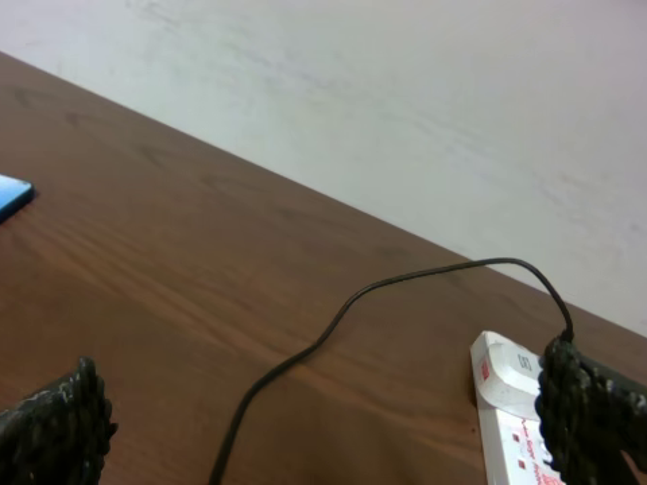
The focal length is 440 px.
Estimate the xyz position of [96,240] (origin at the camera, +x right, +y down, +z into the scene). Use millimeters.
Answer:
(-197, -2, 373)

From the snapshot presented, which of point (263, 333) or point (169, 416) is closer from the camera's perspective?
point (169, 416)

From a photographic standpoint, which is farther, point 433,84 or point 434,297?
point 433,84

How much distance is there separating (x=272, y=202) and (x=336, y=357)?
251 mm

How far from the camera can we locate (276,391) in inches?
12.07

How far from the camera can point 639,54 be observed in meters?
0.49

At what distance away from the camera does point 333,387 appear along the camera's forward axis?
0.33 metres

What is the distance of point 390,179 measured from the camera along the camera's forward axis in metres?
0.61

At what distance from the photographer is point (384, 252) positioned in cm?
53.9

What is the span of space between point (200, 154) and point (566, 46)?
47.0 cm

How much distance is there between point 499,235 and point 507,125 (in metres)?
0.15

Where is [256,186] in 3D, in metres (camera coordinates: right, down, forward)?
(-0.088, -0.074, 0.574)

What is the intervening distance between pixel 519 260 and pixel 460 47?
294mm

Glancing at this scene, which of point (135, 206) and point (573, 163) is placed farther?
point (573, 163)

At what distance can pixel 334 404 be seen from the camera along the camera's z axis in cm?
31.4

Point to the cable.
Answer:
(330, 324)

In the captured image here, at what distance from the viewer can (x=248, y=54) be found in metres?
0.58

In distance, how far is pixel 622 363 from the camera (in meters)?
0.51
